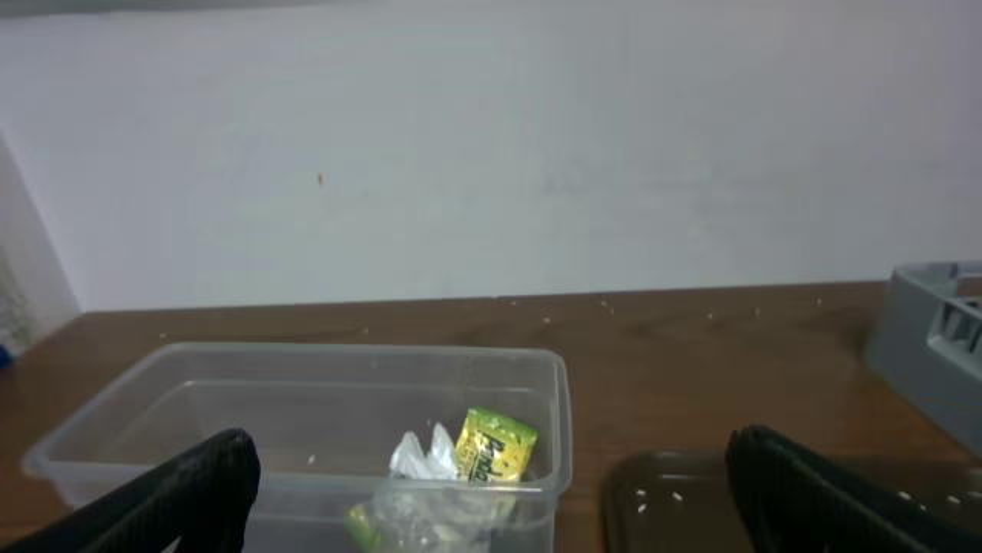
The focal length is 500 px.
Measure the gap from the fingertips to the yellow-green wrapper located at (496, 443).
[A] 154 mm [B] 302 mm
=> [B] 302 mm
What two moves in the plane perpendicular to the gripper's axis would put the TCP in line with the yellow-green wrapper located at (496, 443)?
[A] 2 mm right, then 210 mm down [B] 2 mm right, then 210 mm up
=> [A] 2 mm right, then 210 mm down
